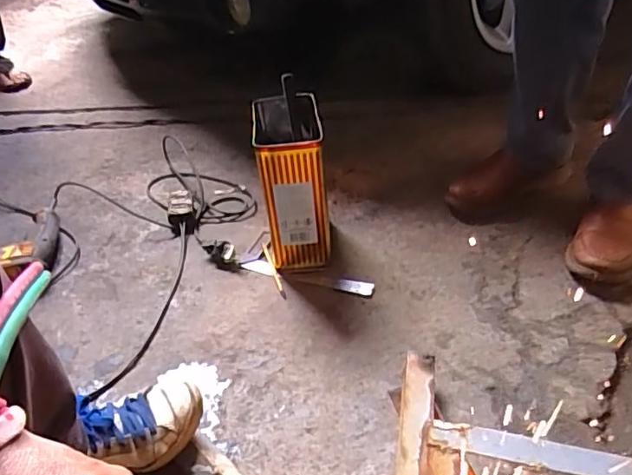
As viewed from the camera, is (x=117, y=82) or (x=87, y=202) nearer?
(x=87, y=202)

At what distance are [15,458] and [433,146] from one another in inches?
47.65

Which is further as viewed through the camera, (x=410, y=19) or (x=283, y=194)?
(x=410, y=19)

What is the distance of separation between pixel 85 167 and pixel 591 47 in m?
1.096

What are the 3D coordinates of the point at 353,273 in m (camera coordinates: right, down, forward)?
(0.063, 0.066, 0.956)

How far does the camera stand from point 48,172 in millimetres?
1322

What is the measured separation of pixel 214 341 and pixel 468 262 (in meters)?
0.467

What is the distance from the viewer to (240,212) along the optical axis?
1124 millimetres

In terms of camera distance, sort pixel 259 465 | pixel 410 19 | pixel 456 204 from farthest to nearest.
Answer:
pixel 410 19 > pixel 456 204 > pixel 259 465

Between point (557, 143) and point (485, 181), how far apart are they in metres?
0.166

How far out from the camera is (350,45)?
158.6 centimetres

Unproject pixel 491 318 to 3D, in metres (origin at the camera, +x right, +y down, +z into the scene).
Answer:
(0.279, 0.132, 0.891)

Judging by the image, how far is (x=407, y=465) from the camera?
24.99 inches

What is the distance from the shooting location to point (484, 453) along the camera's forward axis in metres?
0.605

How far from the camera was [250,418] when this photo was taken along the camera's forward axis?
729mm

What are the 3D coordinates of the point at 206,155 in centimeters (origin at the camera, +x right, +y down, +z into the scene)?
(-27.0, -19.9, 133.4)

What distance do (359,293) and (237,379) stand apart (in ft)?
0.863

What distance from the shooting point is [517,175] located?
1.103m

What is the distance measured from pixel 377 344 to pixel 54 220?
70.9cm

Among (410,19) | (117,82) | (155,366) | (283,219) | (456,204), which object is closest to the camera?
(155,366)

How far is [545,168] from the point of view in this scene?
1102 mm

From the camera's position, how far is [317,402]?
0.753m
